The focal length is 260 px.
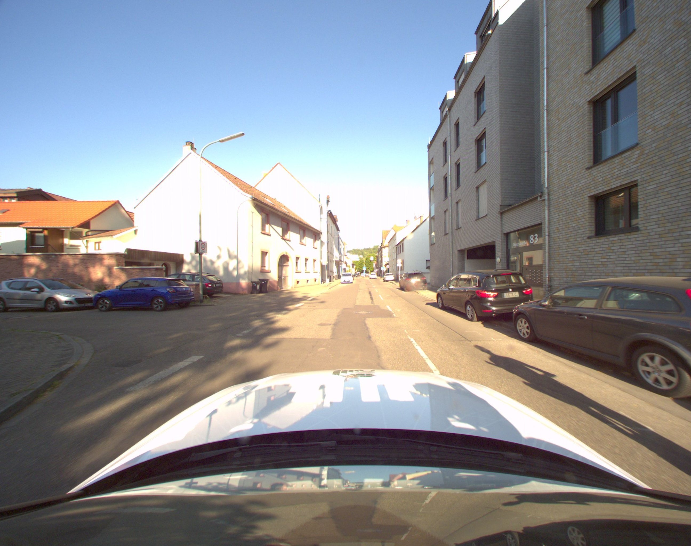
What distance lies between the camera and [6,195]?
2501 centimetres

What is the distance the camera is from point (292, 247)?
25427 millimetres

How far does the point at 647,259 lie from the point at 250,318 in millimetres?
11194

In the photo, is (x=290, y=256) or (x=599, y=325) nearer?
(x=599, y=325)

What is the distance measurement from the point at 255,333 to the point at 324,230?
30.2 m

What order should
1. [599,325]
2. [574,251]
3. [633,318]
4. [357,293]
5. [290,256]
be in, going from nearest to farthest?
[633,318] < [599,325] < [574,251] < [357,293] < [290,256]

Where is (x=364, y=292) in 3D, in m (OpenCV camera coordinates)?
(1.17, 1.64, 20.97)

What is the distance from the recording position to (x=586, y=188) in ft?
26.4

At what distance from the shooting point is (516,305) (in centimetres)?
637

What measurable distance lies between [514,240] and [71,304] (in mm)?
20876

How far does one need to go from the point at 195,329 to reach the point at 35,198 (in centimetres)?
3521

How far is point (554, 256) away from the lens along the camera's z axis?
9.35 m

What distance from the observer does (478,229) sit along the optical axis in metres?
15.4

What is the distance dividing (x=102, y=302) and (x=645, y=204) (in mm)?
18935

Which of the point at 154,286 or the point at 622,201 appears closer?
the point at 622,201

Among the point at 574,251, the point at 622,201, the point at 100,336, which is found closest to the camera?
the point at 100,336

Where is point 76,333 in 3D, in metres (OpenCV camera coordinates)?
(-7.44, 1.66, 7.03)

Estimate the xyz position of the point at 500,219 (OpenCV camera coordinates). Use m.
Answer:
(7.53, -2.57, 13.00)

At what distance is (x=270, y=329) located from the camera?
23.5ft

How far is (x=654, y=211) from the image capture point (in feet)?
20.2

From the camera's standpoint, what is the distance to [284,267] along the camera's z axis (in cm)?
2440

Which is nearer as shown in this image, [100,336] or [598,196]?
[100,336]

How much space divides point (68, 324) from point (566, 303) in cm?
1349
